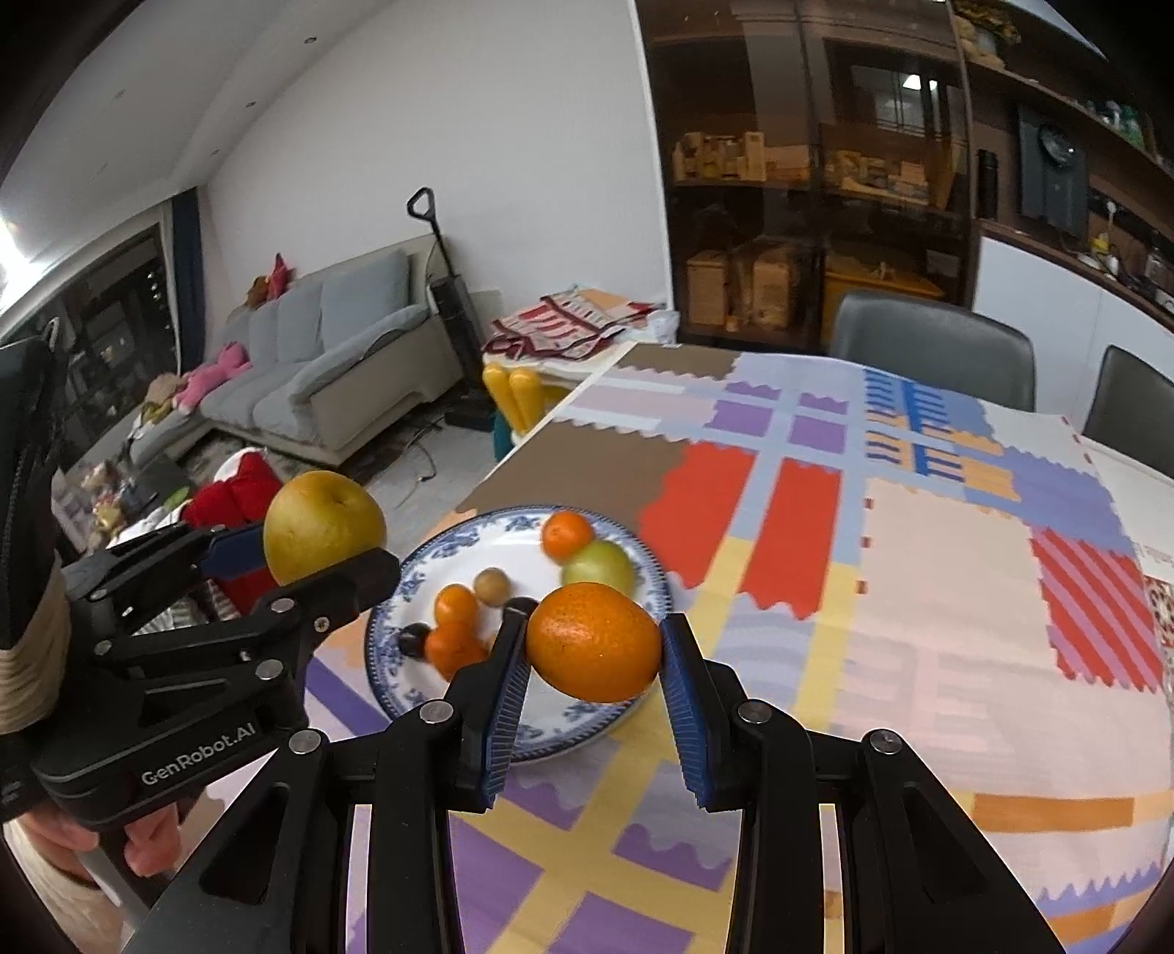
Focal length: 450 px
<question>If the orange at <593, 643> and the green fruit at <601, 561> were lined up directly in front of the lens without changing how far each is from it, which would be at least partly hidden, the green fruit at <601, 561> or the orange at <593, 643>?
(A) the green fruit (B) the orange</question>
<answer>(A) the green fruit</answer>
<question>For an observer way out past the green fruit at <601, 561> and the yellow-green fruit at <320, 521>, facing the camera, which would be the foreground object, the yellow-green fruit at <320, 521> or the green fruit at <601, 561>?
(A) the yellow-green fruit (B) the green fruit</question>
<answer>(B) the green fruit</answer>
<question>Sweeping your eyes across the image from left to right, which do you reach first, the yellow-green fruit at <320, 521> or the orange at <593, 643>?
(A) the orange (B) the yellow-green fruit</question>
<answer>(B) the yellow-green fruit</answer>
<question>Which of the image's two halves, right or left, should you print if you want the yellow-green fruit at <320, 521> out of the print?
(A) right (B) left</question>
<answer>(A) right</answer>
